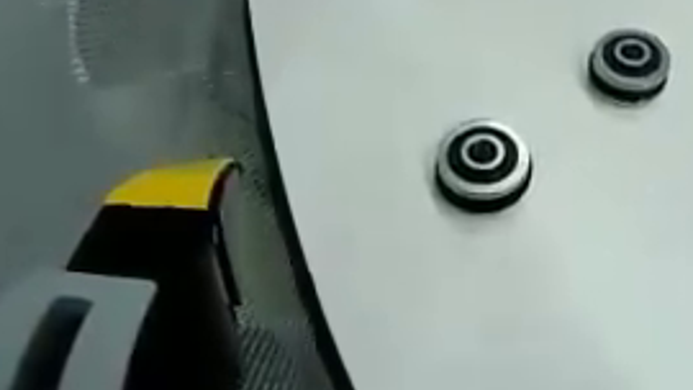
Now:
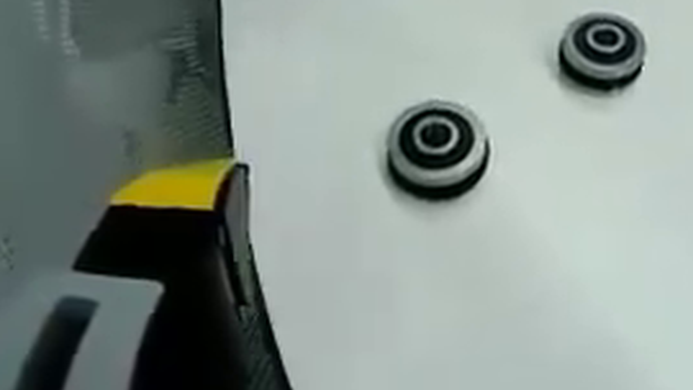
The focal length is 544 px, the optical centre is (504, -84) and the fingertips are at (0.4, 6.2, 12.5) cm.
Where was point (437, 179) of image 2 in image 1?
[485, 193]
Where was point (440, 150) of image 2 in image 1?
[487, 166]
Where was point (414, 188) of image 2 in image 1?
[463, 203]
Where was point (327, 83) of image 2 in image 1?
[366, 105]
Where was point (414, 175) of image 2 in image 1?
[463, 190]
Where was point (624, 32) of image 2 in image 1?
[650, 46]
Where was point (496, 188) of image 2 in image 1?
[539, 201]
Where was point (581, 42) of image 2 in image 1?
[609, 56]
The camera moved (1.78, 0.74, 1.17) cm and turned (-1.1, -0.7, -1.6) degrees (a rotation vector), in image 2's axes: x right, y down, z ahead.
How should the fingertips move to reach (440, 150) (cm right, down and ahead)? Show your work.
Same point in image 1: (487, 166)
Lens distortion: too large to triangulate
Estimated depth: about 20.3 cm
Right of the camera: about -2.6 cm
Down from the camera: about 9.4 cm
Offset = (right, down, depth) - fingertips = (-2.6, 9.4, 20.3) - (0.4, 6.2, 12.5) = (-3.0, 3.2, 7.8) cm
Between the fingers? no
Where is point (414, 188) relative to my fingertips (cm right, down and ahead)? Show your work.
Same point in image 1: (463, 203)
Lens distortion: too large to triangulate
Estimated depth: about 20.1 cm
Right of the camera: about -3.7 cm
Down from the camera: about 11.2 cm
Offset = (right, down, depth) - fingertips = (-3.7, 11.2, 20.1) - (0.4, 6.2, 12.5) = (-4.1, 5.0, 7.6) cm
Between the fingers? no
